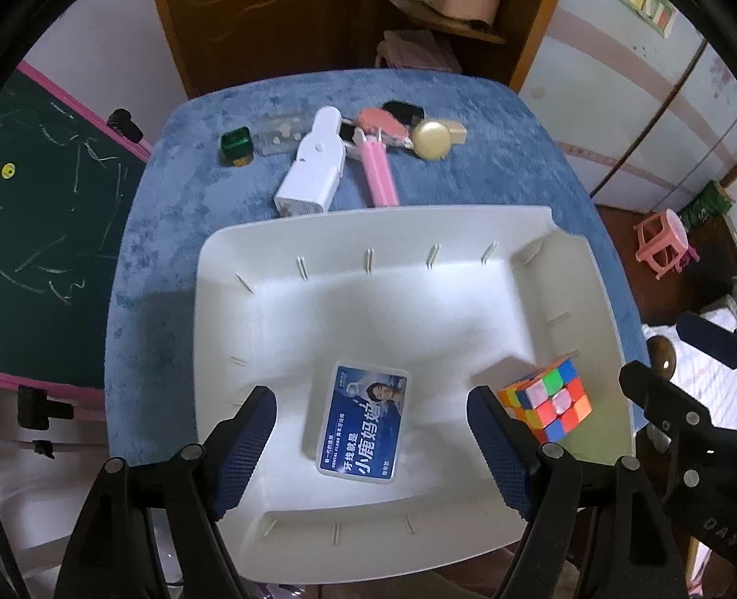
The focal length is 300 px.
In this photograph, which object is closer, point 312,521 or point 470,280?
point 312,521

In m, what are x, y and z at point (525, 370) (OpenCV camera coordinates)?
(0.149, 0.066, 0.250)

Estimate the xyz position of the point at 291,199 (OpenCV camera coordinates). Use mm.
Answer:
(-74, -97, 273)

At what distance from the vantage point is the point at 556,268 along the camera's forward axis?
24.6 centimetres

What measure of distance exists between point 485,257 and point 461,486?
0.215 m

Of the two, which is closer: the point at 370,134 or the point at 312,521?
the point at 312,521

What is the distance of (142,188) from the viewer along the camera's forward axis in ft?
1.022

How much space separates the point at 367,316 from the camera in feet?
0.859

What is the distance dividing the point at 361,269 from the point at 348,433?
0.473ft

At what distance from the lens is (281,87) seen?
39.4cm

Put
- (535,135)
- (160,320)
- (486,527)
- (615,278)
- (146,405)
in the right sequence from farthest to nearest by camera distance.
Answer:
(535,135) → (615,278) → (160,320) → (146,405) → (486,527)

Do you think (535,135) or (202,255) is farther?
(535,135)

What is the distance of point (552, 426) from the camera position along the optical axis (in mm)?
180

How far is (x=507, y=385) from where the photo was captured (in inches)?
9.35

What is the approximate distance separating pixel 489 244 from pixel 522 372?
0.124 meters

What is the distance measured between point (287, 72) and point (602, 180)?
1.582 meters

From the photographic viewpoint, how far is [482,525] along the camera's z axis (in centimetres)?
16.1

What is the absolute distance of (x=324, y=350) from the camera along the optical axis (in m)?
0.250

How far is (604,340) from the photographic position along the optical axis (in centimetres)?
18.9

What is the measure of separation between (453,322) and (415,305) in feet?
0.124

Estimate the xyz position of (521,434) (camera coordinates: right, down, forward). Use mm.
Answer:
(48, 42, 78)

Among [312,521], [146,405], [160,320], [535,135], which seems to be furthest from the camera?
[535,135]

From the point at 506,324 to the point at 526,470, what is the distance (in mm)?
222
